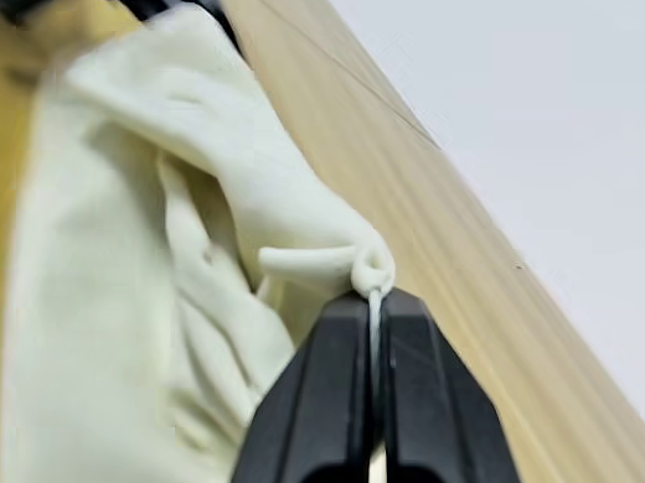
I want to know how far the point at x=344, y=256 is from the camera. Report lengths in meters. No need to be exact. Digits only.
0.09
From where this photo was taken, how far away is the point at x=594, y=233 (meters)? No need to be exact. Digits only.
0.52
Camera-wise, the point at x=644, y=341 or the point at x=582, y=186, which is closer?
point at x=644, y=341
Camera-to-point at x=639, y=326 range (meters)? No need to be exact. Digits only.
0.47
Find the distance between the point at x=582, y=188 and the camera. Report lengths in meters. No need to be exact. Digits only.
0.55
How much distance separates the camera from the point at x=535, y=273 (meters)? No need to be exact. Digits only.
0.56
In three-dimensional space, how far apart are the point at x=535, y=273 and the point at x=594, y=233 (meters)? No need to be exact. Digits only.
0.10
